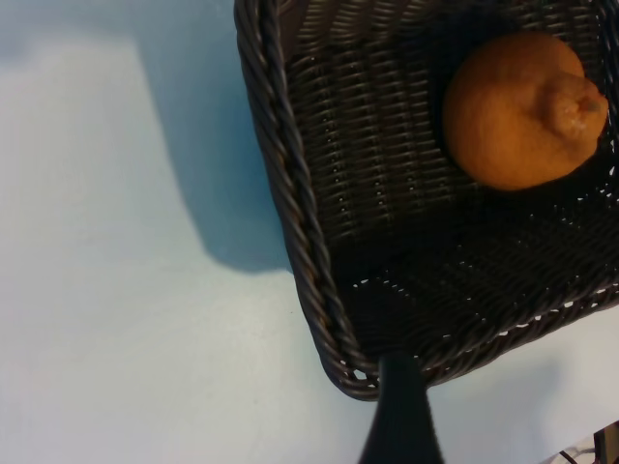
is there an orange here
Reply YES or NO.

YES.

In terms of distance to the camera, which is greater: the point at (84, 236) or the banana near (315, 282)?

Banana not found.

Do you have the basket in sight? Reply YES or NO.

YES.

